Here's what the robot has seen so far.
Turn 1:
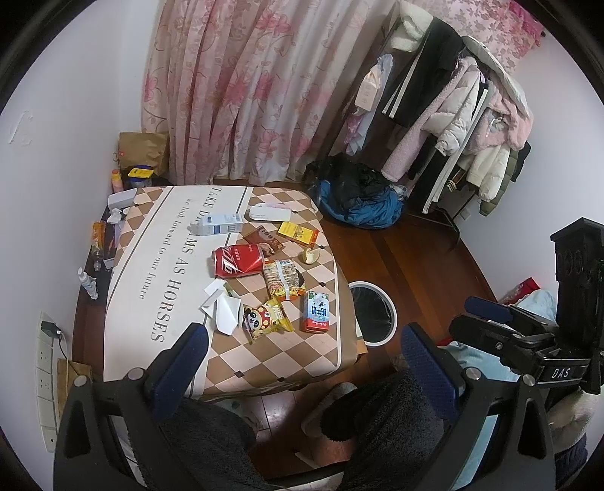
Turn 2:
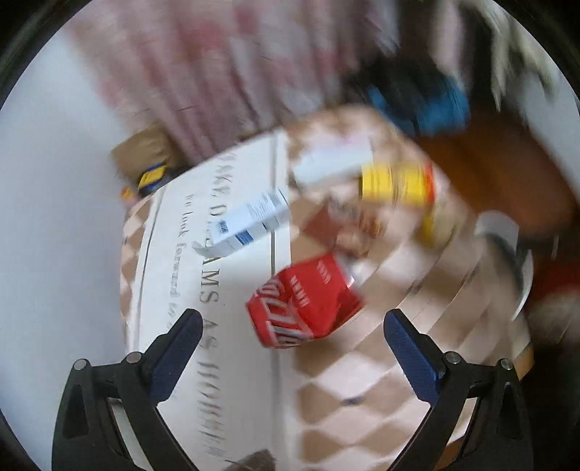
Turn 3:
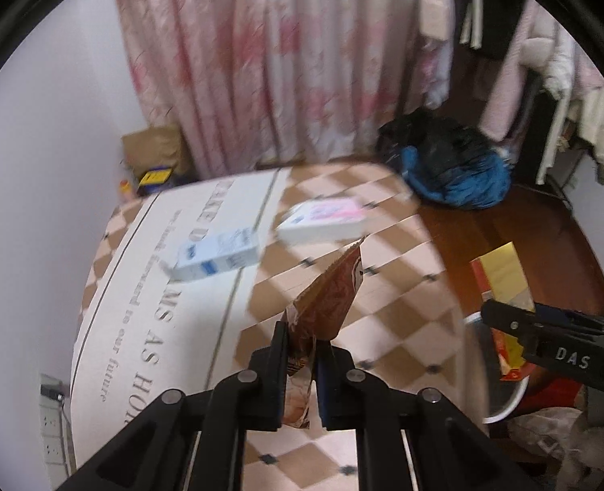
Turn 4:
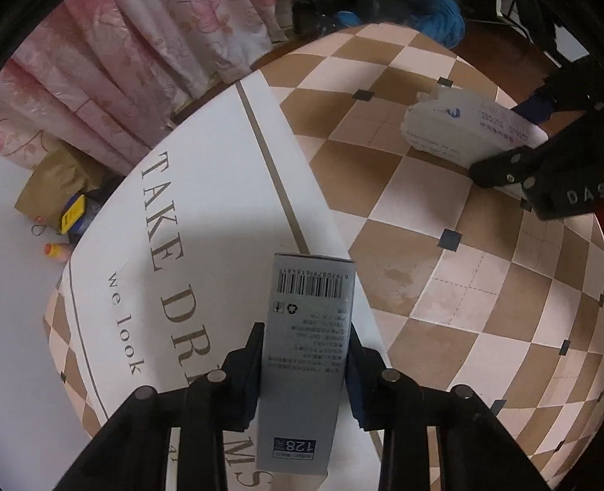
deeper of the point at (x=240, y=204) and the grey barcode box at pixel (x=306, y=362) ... The point at (x=240, y=204).
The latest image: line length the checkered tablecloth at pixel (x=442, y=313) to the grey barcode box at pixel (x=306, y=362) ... 0.078 meters.
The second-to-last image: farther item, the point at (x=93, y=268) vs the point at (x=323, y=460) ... The point at (x=93, y=268).
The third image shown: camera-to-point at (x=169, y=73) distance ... 0.542 meters.
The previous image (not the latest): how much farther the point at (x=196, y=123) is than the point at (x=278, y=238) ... 0.369 meters.
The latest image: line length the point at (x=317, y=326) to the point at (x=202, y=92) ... 0.996 meters.
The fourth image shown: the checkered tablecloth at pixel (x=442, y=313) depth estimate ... 0.114 meters.
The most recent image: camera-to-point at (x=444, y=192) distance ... 0.127 meters.
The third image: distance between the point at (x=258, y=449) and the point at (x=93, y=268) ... 0.395 meters.
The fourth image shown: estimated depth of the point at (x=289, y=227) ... 0.137 meters.
